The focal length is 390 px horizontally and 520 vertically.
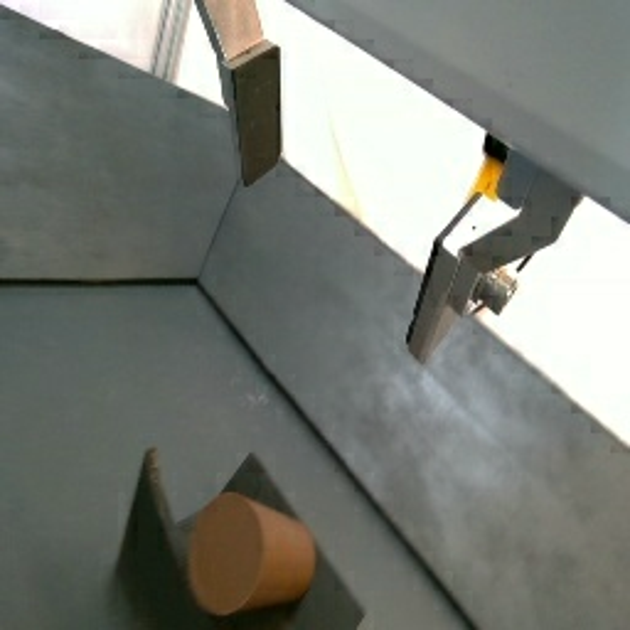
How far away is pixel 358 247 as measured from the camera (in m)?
0.515

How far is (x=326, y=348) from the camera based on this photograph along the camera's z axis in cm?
45.8

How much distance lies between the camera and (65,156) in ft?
1.334

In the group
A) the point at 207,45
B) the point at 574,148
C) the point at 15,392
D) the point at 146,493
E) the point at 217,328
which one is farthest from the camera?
the point at 207,45

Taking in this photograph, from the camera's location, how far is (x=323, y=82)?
0.678 metres

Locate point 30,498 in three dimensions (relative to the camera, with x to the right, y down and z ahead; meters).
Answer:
(-0.176, 0.086, 0.243)

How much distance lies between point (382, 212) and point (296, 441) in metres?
0.335

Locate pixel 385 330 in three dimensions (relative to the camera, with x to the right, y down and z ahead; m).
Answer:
(0.092, 0.012, 0.457)

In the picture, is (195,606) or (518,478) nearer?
(195,606)

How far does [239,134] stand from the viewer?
132mm

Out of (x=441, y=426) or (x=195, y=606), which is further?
(x=441, y=426)

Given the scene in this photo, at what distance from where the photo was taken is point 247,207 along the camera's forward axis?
57.5 cm

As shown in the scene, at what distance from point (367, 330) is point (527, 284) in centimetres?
22.2

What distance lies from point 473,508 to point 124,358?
0.353 meters

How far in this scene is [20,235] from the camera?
1.214ft

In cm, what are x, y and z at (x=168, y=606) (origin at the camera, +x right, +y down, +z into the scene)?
(-7.5, 11.7, 20.6)

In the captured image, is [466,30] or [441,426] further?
[441,426]

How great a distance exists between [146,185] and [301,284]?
0.705ft

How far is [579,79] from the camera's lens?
6.2 cm

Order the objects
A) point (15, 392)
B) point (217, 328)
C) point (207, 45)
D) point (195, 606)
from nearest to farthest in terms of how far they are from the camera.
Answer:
point (195, 606), point (15, 392), point (217, 328), point (207, 45)

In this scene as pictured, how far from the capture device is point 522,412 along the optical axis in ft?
1.305

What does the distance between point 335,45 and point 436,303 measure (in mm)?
650

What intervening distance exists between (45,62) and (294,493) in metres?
0.417
